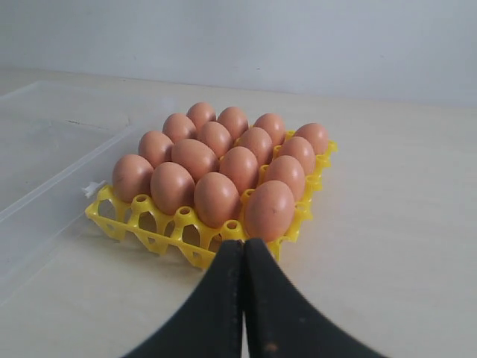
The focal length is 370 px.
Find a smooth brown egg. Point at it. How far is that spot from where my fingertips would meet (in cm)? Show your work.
Where the fingertips would meet: pixel (242, 267), depth ≈ 12.0 cm
Smooth brown egg: pixel (173, 186), depth ≈ 34.3 cm
Forward = object depth - fingertip depth = 34.3 - 12.0 = 22.3 cm
Right of the fingertips ≈ -6.1 cm
Down from the fingertips ≈ -1.3 cm
Distance = √(forward² + right² + down²) = √(22.3² + (-6.1)² + (-1.3)²) = 23.2 cm
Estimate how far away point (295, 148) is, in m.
0.390
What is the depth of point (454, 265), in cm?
34.7
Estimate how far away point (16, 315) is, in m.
0.300
